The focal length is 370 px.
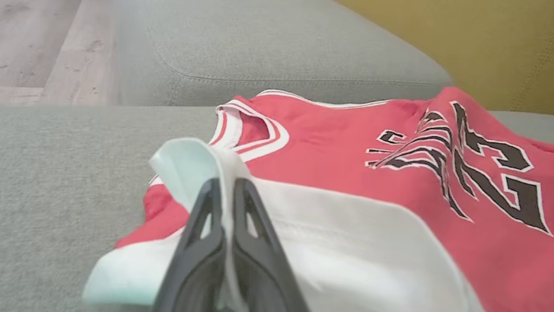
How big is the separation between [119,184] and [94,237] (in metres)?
0.046

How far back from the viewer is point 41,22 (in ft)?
4.688

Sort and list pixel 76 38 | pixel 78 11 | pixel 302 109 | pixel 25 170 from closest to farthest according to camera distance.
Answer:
pixel 25 170 → pixel 302 109 → pixel 76 38 → pixel 78 11

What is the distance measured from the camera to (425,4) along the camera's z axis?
33.37 inches

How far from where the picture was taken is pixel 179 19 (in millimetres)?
622

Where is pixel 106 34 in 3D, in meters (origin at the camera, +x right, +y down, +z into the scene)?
(-0.697, -0.502, 1.455)

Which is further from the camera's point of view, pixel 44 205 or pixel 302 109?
pixel 302 109

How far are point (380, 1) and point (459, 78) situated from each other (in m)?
0.343

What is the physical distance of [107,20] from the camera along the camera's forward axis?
1597 millimetres

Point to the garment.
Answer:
(425, 228)

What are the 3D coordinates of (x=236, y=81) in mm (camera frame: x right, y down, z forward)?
(-58, -106, 523)

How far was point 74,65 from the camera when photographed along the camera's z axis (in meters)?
1.169

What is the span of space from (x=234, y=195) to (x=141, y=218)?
12.5 centimetres

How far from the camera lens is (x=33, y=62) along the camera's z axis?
1.139m

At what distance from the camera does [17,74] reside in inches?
41.35

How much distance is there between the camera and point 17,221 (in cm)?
18.2

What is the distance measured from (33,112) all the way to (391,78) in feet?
1.743

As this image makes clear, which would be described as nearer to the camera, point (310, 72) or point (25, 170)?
point (25, 170)
